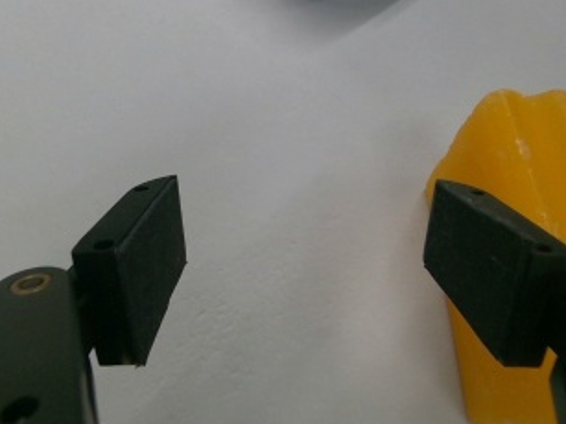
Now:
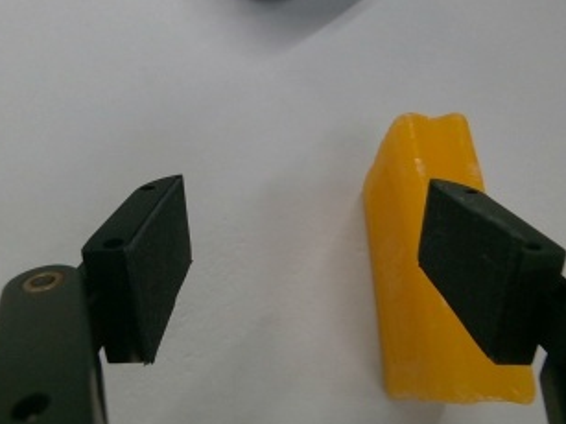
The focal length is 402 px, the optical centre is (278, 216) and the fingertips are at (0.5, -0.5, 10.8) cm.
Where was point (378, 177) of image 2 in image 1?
[458, 167]
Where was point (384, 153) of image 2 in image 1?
[467, 138]
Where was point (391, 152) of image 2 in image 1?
[479, 134]
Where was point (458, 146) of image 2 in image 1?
[564, 126]
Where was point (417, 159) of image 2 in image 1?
[517, 140]
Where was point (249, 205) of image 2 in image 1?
[297, 204]
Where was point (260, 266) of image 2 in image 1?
[314, 271]
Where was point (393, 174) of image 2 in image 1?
[484, 159]
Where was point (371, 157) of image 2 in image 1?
[442, 148]
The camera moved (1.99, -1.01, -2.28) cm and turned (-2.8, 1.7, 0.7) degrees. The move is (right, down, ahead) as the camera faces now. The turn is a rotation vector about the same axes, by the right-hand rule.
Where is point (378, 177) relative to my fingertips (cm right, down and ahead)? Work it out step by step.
Match in image 1: (458, 167)
Lens distortion: small
Without the rotation = (458, 167) rotated by (2.8, -1.7, -0.7) degrees = (444, 146)
Shift in x = 444 - 378 = 66 px
Pixels from centre = 444 - 278 = 166 px
Depth = (focal length · move right - pixels from centre · move ahead) / shift = (402 · 1.99 - 166 · (-2.28)) / 66 = (799.98 - (-378.48)) / 66 = 1178.46 / 66 = 17.9 cm
Right of the camera = (x - centre x) · depth / focal length = (378 - 278) · 17.9 / 402 = 4.5 cm
Down from the camera = (y - centre y) · depth / focal length = (177 - 216) · 17.9 / 402 = -1.7 cm
Offset = (right, down, depth) - fingertips = (4.5, -1.7, 17.9) - (0.5, -0.5, 10.8) = (4.0, -1.2, 7.1) cm
Between the fingers? no
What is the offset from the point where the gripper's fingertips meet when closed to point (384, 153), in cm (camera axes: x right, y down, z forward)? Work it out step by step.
Match in image 1: (467, 138)
Lens distortion: small
Without the rotation = (467, 138) rotated by (2.8, -1.7, -0.7) degrees = (454, 116)
Shift in x = 454 - 384 = 70 px
Pixels from centre = 454 - 278 = 176 px
Depth = (focal length · move right - pixels from centre · move ahead) / shift = (402 · 1.99 - 176 · (-2.28)) / 70 = (799.98 - (-401.28)) / 70 = 1201.26 / 70 = 17.2 cm
Right of the camera = (x - centre x) · depth / focal length = (384 - 278) · 17.2 / 402 = 4.5 cm
Down from the camera = (y - centre y) · depth / focal length = (153 - 216) · 17.2 / 402 = -2.7 cm
Offset = (right, down, depth) - fingertips = (4.5, -2.7, 17.2) - (0.5, -0.5, 10.8) = (4.0, -2.2, 6.4) cm
Between the fingers? no
